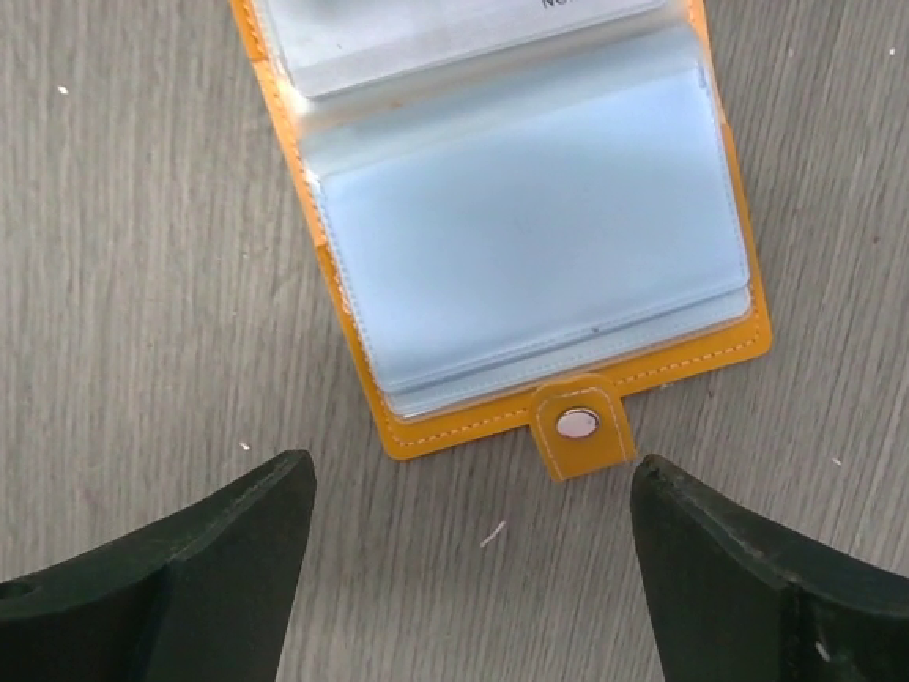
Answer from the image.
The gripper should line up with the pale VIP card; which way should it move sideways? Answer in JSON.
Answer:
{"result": "left"}
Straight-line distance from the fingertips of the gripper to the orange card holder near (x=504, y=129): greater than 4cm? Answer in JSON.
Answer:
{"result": true}
